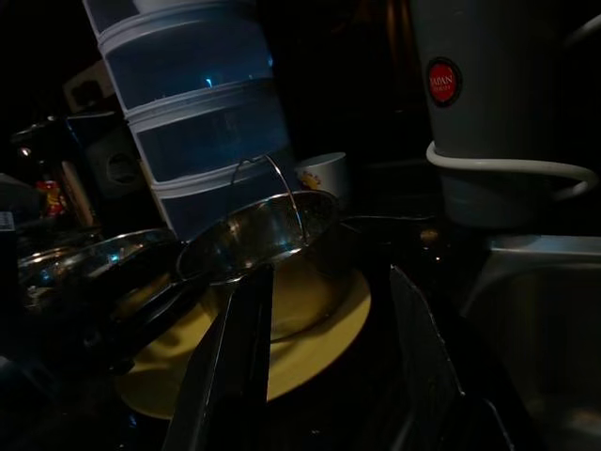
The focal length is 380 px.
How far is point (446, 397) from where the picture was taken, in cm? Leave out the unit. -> 7.0
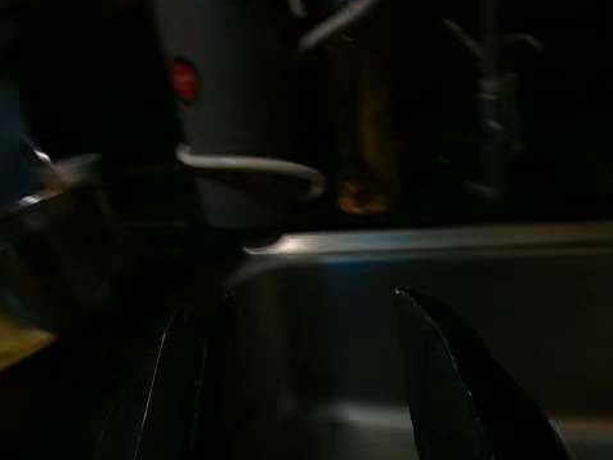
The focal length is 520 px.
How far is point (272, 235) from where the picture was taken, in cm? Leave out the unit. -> 54.4
